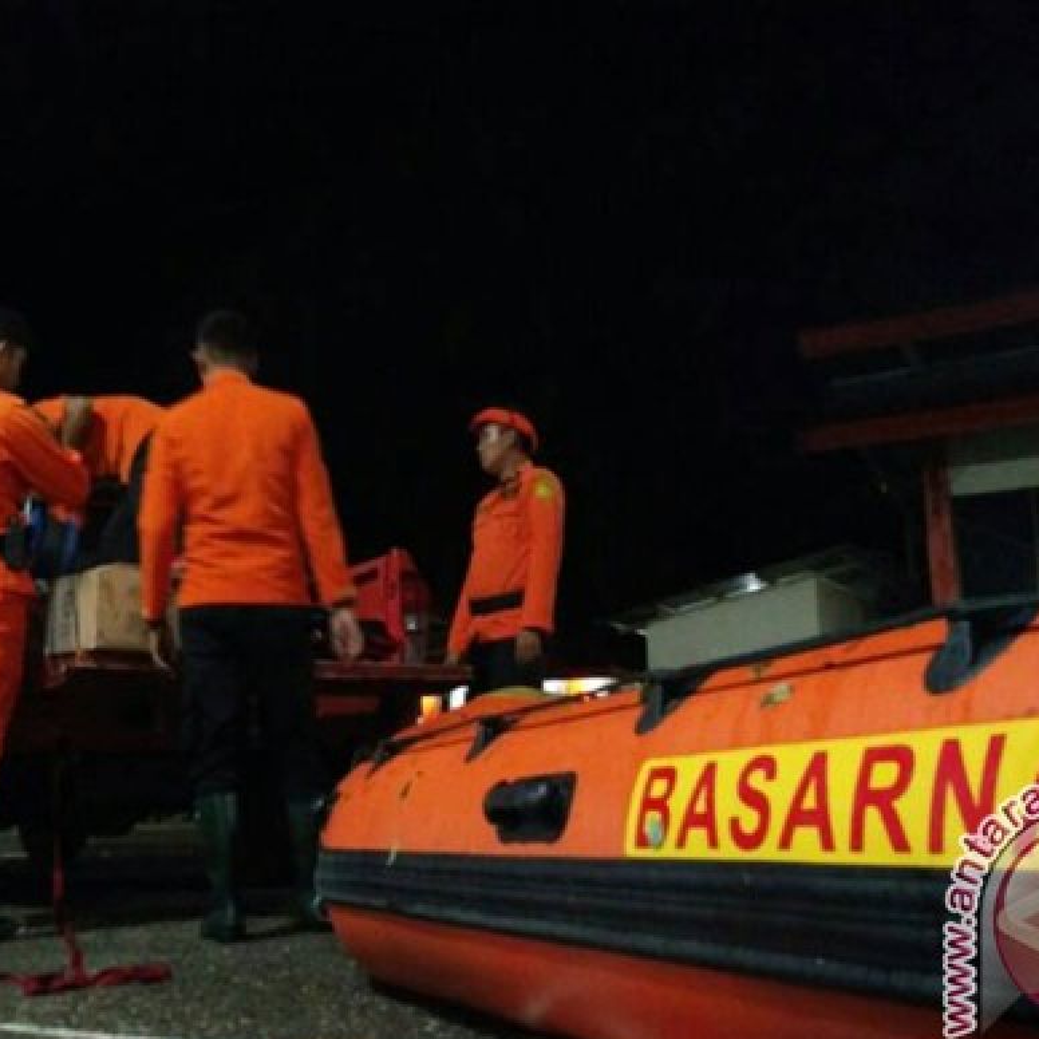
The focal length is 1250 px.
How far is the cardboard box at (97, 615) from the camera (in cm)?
398.8
